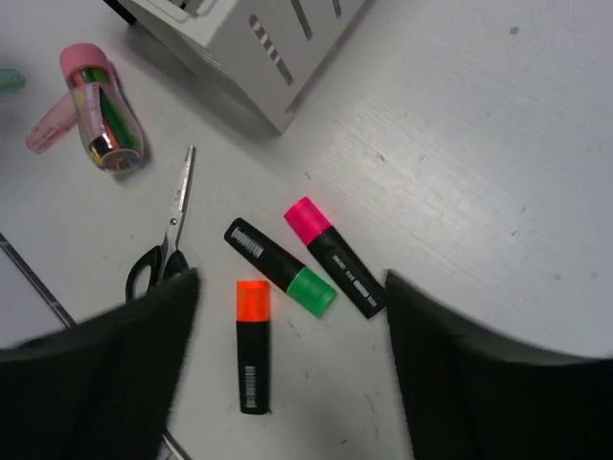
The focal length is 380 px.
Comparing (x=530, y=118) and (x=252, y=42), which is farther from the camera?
(x=530, y=118)

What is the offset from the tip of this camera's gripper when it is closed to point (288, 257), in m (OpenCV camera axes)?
(-0.008, 0.001, 0.151)

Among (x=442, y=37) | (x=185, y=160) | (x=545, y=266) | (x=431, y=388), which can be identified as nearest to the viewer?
(x=431, y=388)

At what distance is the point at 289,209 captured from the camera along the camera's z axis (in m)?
0.301

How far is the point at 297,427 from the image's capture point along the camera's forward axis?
0.295 metres

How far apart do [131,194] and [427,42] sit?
11.67 inches

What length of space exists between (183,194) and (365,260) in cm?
17.5

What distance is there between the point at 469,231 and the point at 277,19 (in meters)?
0.197

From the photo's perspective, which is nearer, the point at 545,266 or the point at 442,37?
the point at 545,266

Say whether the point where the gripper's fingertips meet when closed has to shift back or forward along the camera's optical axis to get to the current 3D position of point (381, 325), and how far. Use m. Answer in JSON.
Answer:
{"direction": "forward", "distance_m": 0.137}

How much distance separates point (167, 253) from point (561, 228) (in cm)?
31.7

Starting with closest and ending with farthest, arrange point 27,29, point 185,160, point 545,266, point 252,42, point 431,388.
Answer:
point 431,388 < point 252,42 < point 545,266 < point 185,160 < point 27,29

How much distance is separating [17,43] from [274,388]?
0.470 m

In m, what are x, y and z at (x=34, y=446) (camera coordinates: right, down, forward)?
(-0.046, 0.035, 0.062)

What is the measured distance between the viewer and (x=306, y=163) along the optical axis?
0.317 meters

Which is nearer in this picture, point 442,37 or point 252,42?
point 252,42

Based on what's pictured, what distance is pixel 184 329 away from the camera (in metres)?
0.131

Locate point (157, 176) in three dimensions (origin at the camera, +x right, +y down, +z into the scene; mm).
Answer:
(-141, -56, 354)

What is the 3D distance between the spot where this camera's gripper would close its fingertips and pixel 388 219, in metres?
0.163

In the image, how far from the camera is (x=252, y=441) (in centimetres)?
30.3

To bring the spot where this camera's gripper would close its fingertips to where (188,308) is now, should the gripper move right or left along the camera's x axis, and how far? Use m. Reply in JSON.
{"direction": "left", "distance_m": 0.036}

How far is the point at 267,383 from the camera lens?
0.988ft

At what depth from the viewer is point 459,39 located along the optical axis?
29.5cm

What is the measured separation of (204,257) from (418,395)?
0.852 ft

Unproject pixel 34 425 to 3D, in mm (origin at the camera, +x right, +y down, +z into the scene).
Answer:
(-44, 31, 60)

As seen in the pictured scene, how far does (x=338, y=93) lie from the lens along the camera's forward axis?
0.316m

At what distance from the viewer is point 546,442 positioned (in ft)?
0.181
